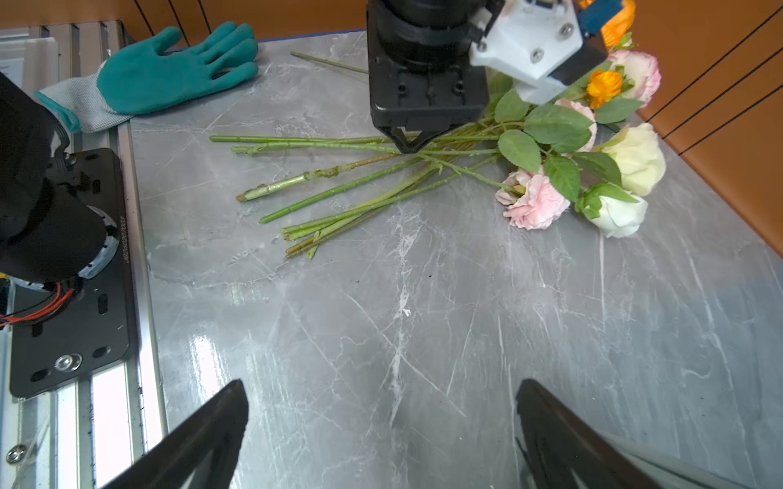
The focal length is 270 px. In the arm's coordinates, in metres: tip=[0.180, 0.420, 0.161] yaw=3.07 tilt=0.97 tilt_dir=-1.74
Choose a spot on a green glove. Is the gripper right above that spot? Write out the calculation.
Green glove: at (169, 71)
Spot straight below the gripper: (357, 397)
Gap right in the image: about -0.241 m
Gap up in the image: about 0.310 m
Image right, in the arm's axes = (cos(yaw), sin(yaw)) = (cos(3.07), sin(3.07)) = (-0.997, 0.072)
Image up, in the arm's axes = (-sin(yaw), cos(yaw)) = (-0.072, -0.997)
Move = gap right * image right + gap up * image up = -0.241 * (-0.997, 0.072) + 0.310 * (-0.072, -0.997) = (0.218, -0.326) m
Goal = tip + move = (0.180, 0.420) + (0.218, -0.326) = (0.398, 0.094) m
Length of the move = sqrt(0.218^2 + (-0.326)^2) = 0.392 m
Lined up (within 0.02 m)? 0.392 >= 0.02, so no
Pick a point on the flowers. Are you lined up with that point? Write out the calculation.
Flowers: at (519, 149)
Spot straight below the gripper: (357, 397)
Gap right in the image: about 0.158 m
Gap up in the image: about 0.222 m
Image right, in the arm's axes = (cos(yaw), sin(yaw)) = (cos(3.07), sin(3.07)) = (-0.997, 0.072)
Image up, in the arm's axes = (-sin(yaw), cos(yaw)) = (-0.072, -0.997)
Move = gap right * image right + gap up * image up = 0.158 * (-0.997, 0.072) + 0.222 * (-0.072, -0.997) = (-0.174, -0.210) m
Goal = tip + move = (0.180, 0.420) + (-0.174, -0.210) = (0.006, 0.210) m
Length of the move = sqrt((-0.174)^2 + (-0.210)^2) = 0.273 m
Lined up (within 0.02 m)? 0.273 >= 0.02, so no
